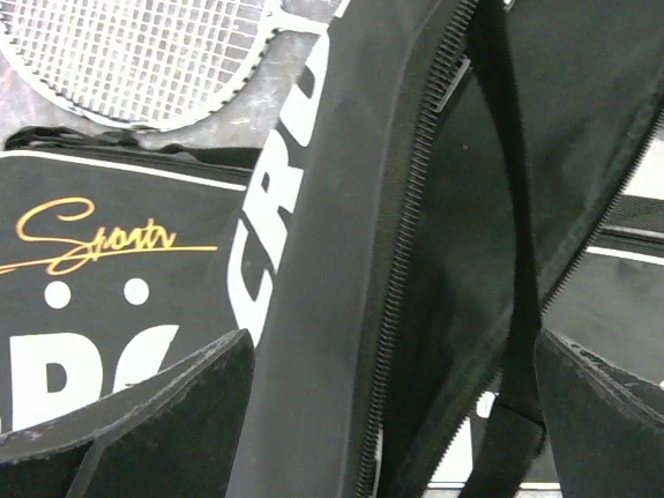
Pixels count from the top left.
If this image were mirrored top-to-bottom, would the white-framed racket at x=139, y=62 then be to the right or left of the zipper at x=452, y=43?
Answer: left
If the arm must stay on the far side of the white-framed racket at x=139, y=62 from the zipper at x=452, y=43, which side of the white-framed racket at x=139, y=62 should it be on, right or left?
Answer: left
